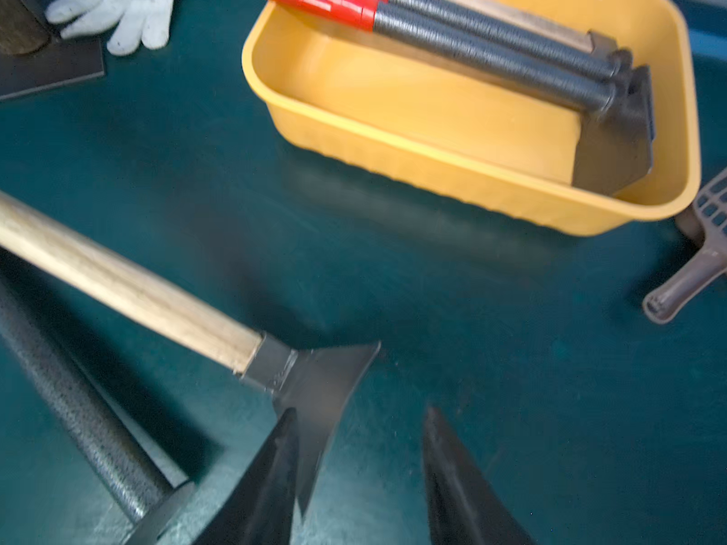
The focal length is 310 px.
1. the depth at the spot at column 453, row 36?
I'd say 10.5 inches.
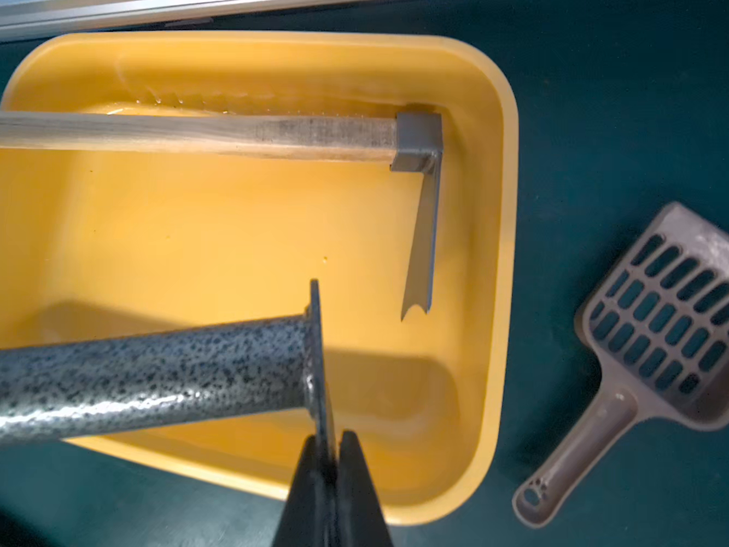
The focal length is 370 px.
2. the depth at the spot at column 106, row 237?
I'd say 11.1 inches.
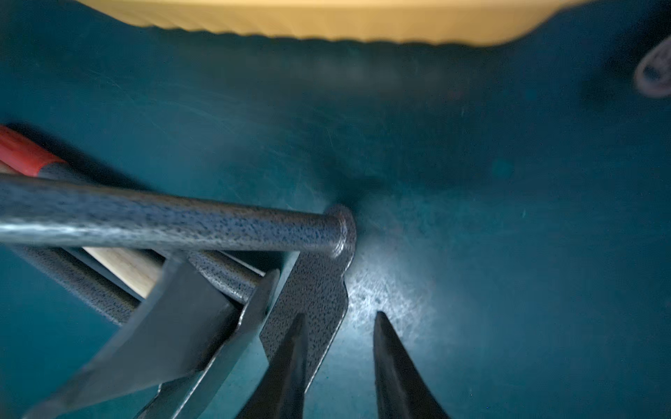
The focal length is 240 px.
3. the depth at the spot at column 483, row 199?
I'd say 6.4 inches.
